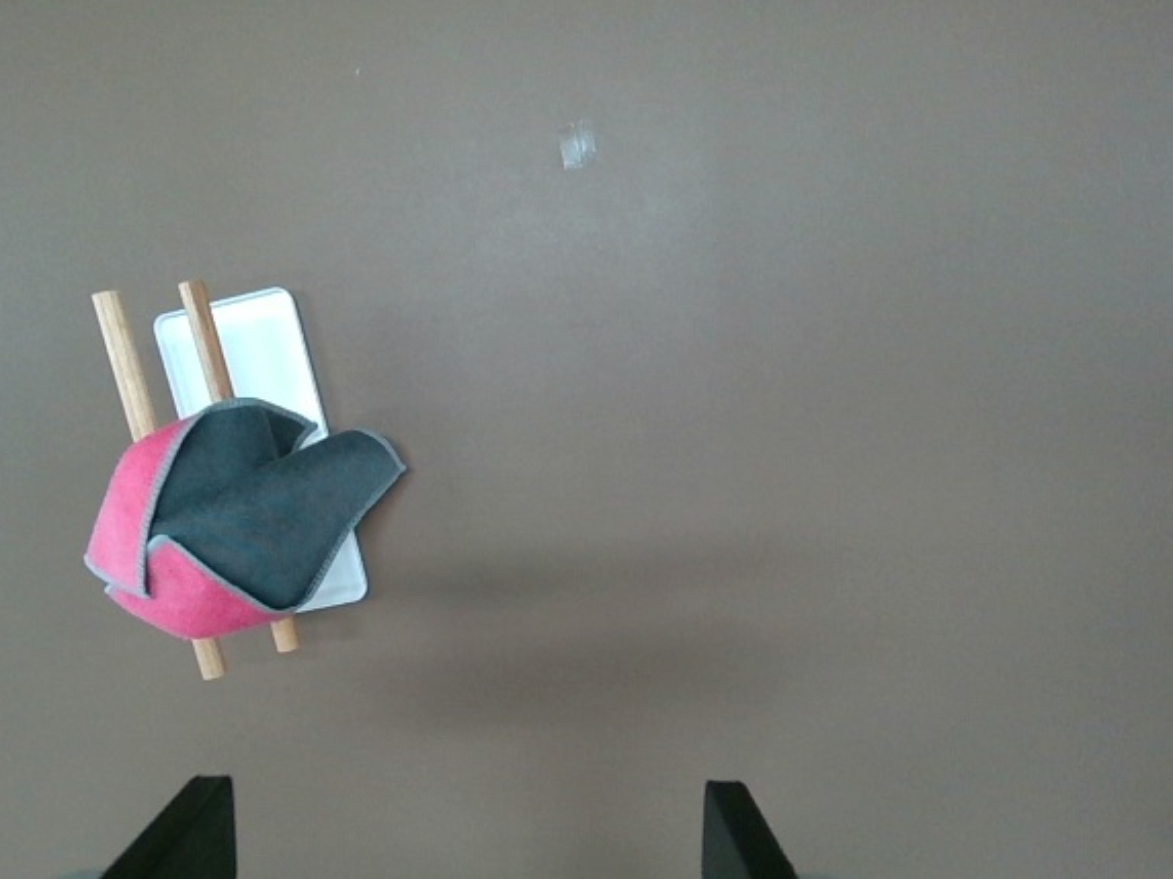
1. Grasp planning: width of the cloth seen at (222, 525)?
I'd put it at 13.5 centimeters.
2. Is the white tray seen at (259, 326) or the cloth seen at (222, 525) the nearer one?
The nearer one is the cloth.
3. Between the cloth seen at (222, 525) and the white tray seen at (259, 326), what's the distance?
Around 18.2 centimeters, point to point.
